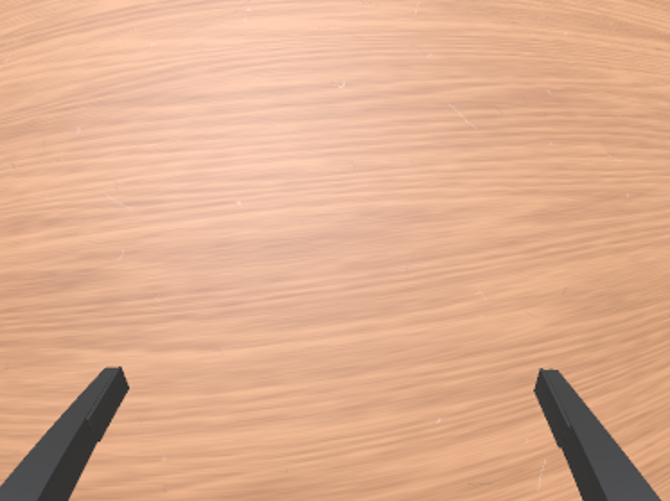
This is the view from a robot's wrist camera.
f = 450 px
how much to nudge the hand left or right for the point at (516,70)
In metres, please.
0.082 right
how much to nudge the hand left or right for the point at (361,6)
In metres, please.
0.010 right
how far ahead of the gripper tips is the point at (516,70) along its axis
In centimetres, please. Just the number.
12.5
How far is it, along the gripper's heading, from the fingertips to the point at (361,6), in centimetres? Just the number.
13.8
